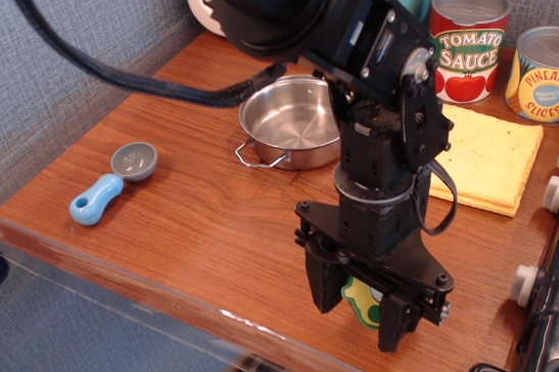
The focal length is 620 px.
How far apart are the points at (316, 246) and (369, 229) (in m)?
0.050
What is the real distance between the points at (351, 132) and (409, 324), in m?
0.113
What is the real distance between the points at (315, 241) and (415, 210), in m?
0.063
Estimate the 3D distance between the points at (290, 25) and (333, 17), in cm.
1.4
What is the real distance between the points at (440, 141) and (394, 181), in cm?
3.0
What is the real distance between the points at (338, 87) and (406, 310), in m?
0.120
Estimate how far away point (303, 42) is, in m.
0.196
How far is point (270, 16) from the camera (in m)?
0.187
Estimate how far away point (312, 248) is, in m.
0.354
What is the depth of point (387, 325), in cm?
33.9
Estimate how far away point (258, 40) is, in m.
0.199
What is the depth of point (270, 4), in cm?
18.5
